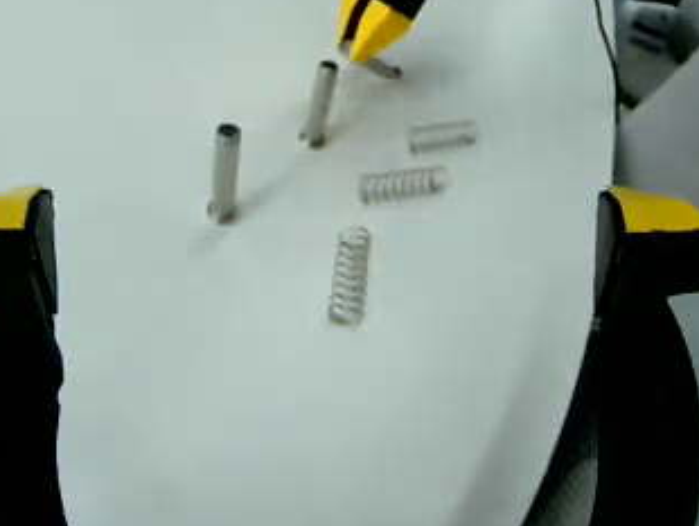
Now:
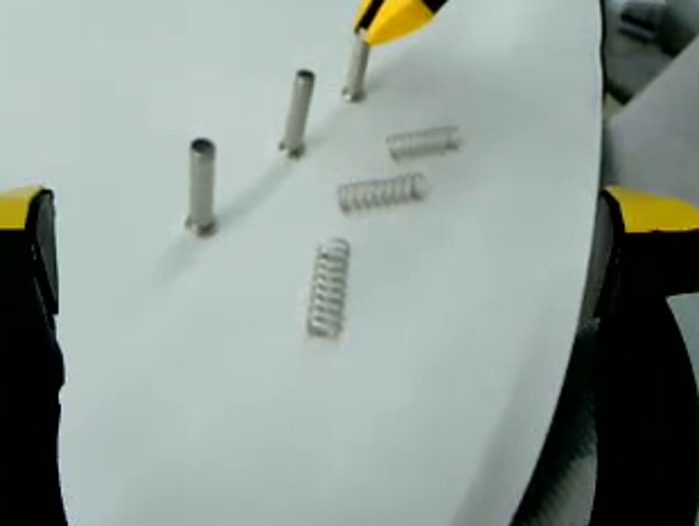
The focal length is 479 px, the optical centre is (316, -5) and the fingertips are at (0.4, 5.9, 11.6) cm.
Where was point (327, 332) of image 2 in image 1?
[347, 320]
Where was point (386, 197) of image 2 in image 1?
[406, 189]
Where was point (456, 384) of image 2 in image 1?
[473, 375]
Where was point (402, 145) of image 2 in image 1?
[421, 138]
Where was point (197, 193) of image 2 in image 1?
[221, 178]
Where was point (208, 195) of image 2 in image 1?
[232, 181]
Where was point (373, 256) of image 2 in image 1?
[392, 246]
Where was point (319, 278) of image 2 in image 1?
[340, 266]
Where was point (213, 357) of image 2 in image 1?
[233, 344]
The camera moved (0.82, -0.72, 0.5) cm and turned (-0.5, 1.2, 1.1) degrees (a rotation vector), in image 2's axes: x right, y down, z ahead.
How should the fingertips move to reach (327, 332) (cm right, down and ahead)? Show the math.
Same point in image 1: (347, 320)
Lens distortion: too large to triangulate
Estimated depth ≈ 18.0 cm
Right of the camera ≈ 0.5 cm
Down from the camera ≈ 15.5 cm
From the fingertips = (right, down, depth) − fingertips = (0.5, 15.5, 18.0) − (0.4, 5.9, 11.6) = (0.1, 9.6, 6.4) cm
Would closing now pinch that exact spot? no
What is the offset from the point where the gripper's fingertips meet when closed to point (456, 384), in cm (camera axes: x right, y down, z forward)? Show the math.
Same point in image 1: (473, 375)
Lens distortion: too large to triangulate
Estimated depth ≈ 15.7 cm
Right of the camera ≈ 6.4 cm
Down from the camera ≈ 17.7 cm
From the fingertips = (right, down, depth) − fingertips = (6.4, 17.7, 15.7) − (0.4, 5.9, 11.6) = (6.0, 11.8, 4.1) cm
Would closing now pinch that exact spot? no
